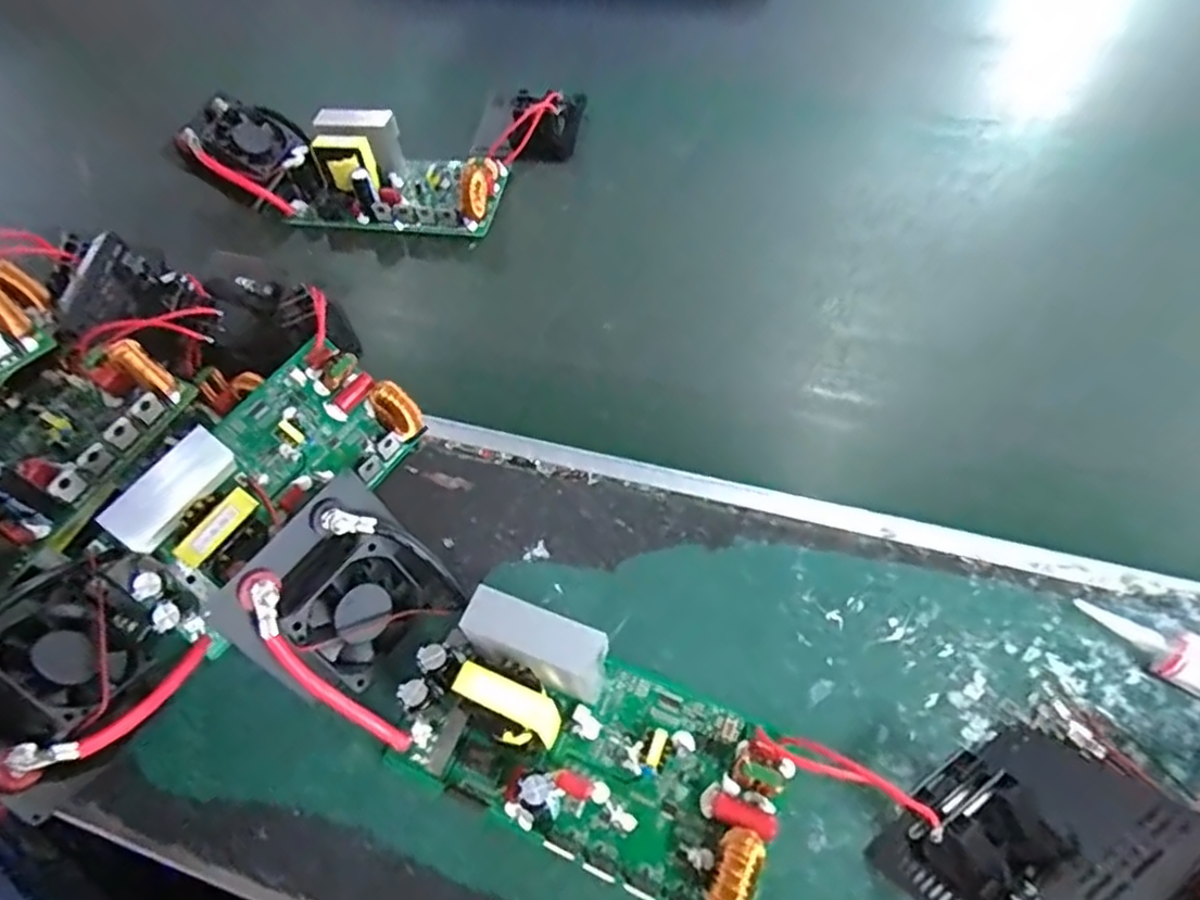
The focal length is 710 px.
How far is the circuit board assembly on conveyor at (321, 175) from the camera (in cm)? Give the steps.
Edge pixels: (175, 148), (509, 181)
Physical span ≈ 29.0 cm
Apparent span = √((509 - 175)² + (181 - 148)²) = 336 px
Depth = focal length × physical span / apparent span = 710 × 29.0 / 336 = 61.3 cm
